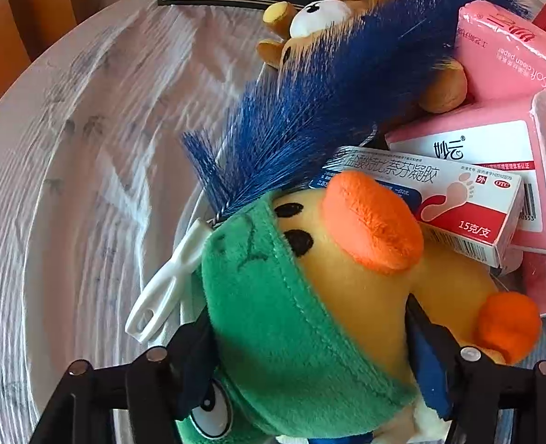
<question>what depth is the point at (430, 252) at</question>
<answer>It's 11.2 cm away.</answer>
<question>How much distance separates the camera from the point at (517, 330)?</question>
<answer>Maybe 8.8 cm.</answer>
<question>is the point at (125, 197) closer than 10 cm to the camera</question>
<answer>No.</answer>
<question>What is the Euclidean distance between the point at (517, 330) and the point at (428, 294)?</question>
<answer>~5.2 cm</answer>
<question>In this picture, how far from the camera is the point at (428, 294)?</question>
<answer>Close to 10.4 cm.</answer>
